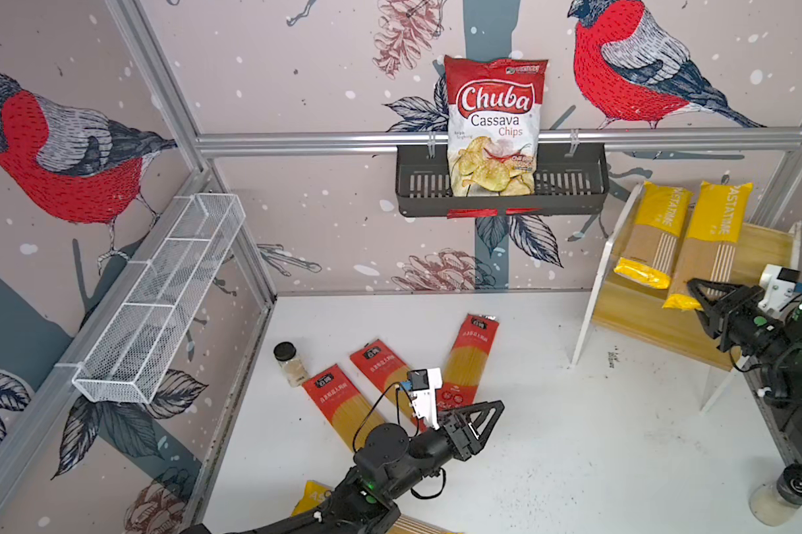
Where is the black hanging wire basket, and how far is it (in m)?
(571, 179), 0.959 m
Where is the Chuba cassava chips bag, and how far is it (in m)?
(494, 105), 0.855 m
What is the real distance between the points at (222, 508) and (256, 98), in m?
0.78
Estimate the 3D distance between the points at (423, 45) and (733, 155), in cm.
66.1
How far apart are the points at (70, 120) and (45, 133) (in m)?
0.05
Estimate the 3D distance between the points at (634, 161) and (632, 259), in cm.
34.8
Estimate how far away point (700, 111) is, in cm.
93.2
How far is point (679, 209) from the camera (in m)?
0.88
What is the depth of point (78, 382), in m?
0.63
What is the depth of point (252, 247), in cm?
117.0
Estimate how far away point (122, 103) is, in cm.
78.9
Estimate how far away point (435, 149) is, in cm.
92.7
